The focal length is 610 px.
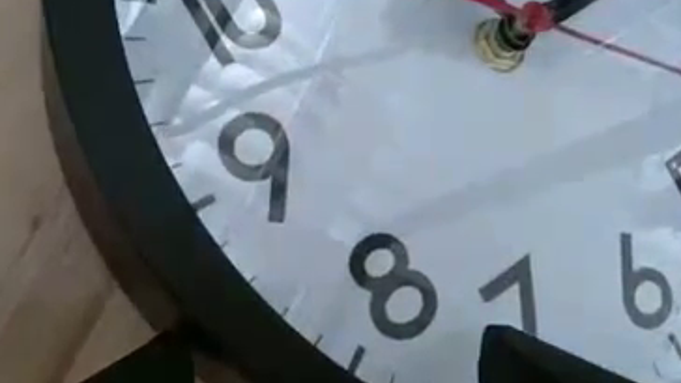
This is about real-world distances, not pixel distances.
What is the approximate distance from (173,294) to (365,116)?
6.0 cm

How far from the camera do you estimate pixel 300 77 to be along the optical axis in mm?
132

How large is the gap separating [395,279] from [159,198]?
0.167 feet

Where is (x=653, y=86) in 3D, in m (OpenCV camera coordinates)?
(0.083, -0.027, 0.172)

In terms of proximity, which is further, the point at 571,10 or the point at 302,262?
the point at 571,10

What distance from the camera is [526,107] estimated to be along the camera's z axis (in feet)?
0.505

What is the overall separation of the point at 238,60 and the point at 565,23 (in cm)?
9.0

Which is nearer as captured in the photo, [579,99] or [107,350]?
[107,350]

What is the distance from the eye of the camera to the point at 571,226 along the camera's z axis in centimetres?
14.7

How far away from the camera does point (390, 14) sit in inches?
5.75

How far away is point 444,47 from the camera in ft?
0.491

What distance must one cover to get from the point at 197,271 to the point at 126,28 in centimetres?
5.1

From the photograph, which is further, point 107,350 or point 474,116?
point 474,116

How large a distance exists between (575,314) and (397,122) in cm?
5.9

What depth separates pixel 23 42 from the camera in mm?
117

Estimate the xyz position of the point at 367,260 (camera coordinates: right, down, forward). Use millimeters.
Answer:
(5, 14, 124)

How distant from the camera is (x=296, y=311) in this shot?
0.373 ft

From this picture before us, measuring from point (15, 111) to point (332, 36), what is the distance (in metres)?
0.067

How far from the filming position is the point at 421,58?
14.6 cm

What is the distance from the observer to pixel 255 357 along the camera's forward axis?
0.099 meters

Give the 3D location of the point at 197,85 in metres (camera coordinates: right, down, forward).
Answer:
(-0.029, -0.021, 0.121)
